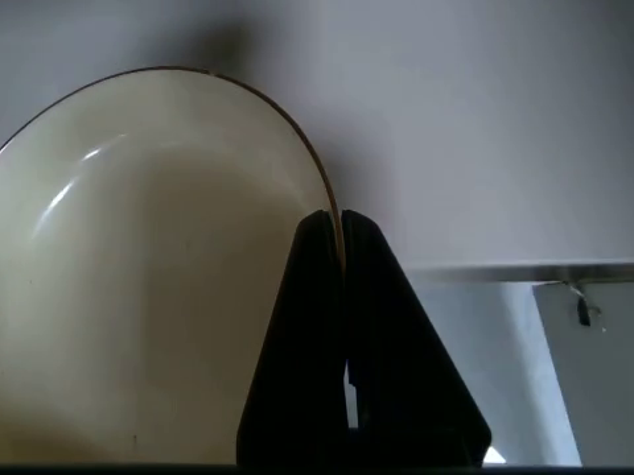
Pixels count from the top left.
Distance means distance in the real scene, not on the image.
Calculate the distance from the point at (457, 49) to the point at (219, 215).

approx. 0.18 meters

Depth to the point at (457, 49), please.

approx. 0.25 meters

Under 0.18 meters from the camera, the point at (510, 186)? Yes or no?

no

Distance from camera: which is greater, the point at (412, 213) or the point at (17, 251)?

the point at (412, 213)

